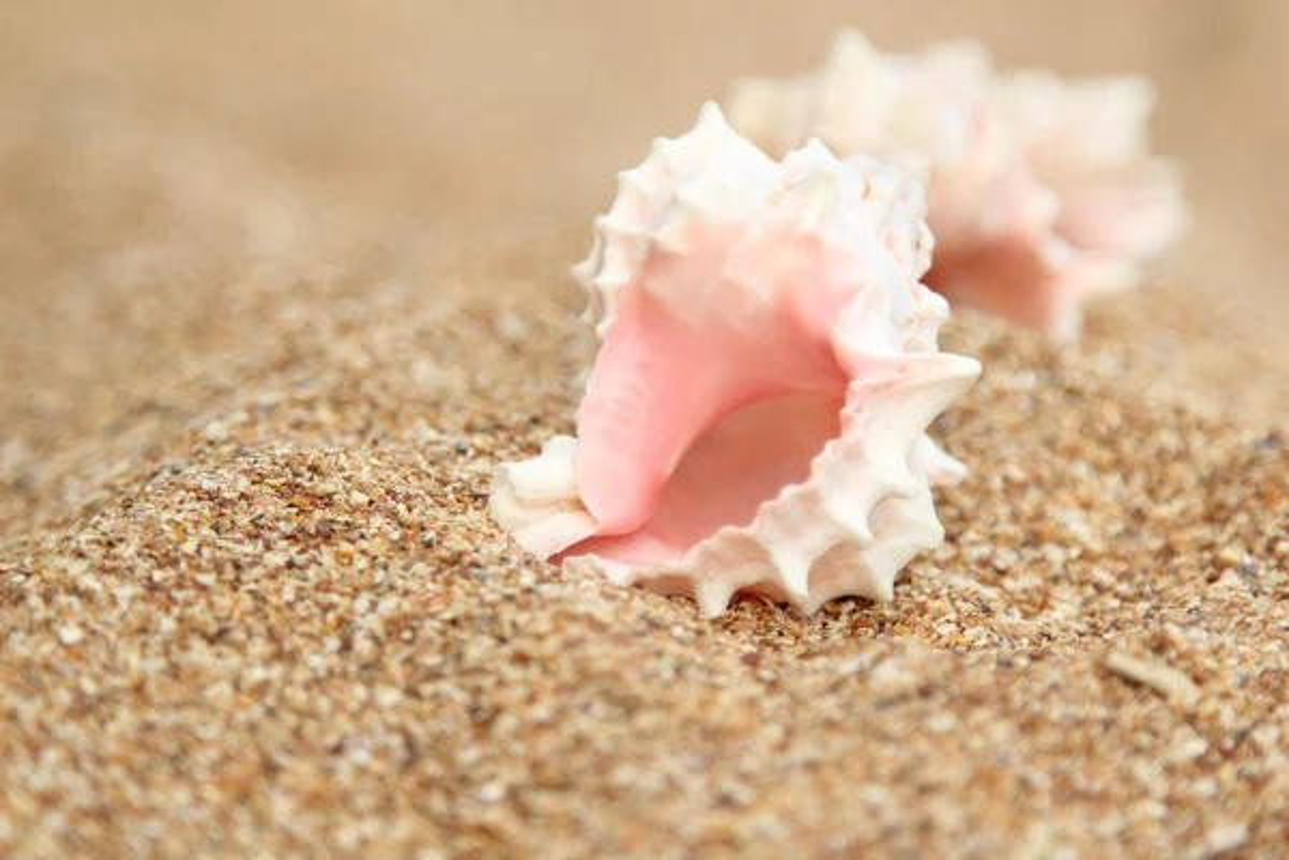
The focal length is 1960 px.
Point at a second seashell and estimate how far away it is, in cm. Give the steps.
Location: (752, 381)
Edges: (684, 592), (821, 145)
Span in pixels = √((821 − 684)² + (592 − 145)²) = 468 px
Real span ≈ 5.5 cm
Distance = focal length × real span / span in pixels = 1960 × 5.5 / 468 = 23.0 cm
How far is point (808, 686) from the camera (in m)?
0.212
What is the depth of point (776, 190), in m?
0.229
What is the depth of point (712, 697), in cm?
20.6
